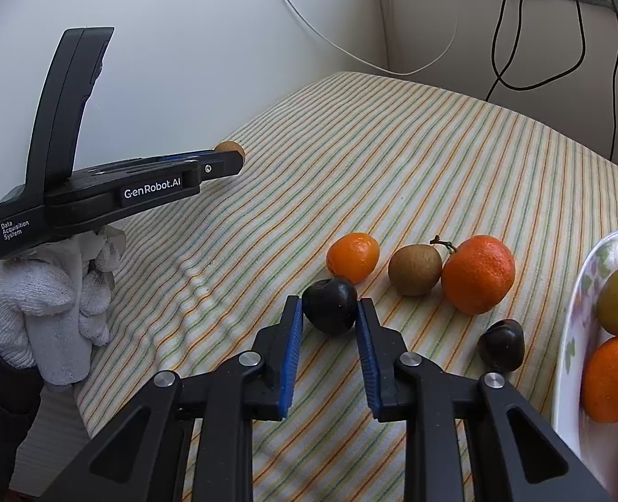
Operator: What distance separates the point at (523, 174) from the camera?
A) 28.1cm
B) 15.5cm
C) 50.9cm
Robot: B) 15.5cm
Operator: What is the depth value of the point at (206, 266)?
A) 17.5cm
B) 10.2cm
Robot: A) 17.5cm
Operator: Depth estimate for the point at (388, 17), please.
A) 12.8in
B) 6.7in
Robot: A) 12.8in
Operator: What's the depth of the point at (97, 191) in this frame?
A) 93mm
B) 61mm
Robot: A) 93mm
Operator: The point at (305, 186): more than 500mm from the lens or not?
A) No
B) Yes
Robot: A) No
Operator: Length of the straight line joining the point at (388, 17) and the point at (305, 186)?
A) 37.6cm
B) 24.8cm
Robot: A) 37.6cm
